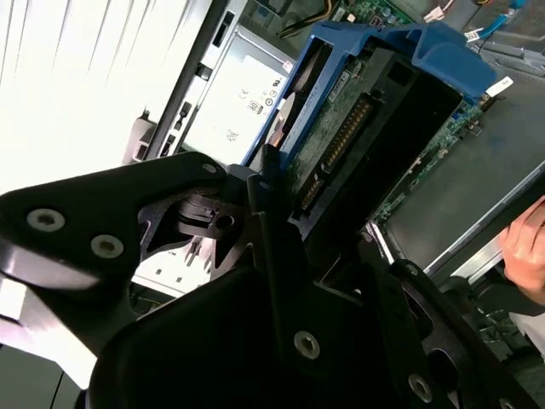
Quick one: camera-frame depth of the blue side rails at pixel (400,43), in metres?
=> It's 0.107 m away.
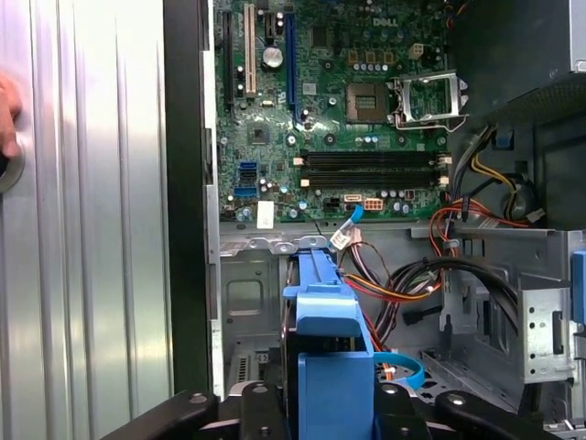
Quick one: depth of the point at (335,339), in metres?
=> It's 0.107 m away.
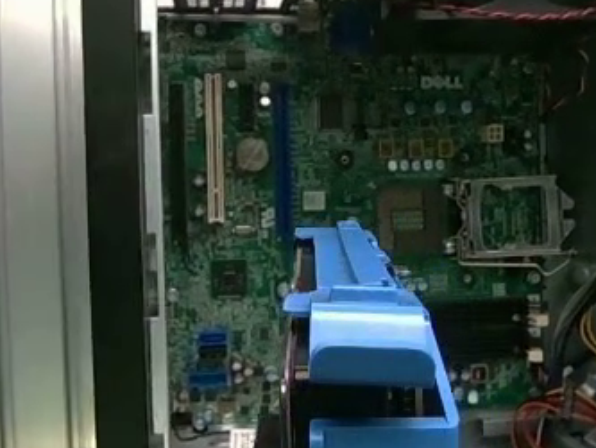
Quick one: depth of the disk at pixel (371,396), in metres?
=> It's 0.110 m away.
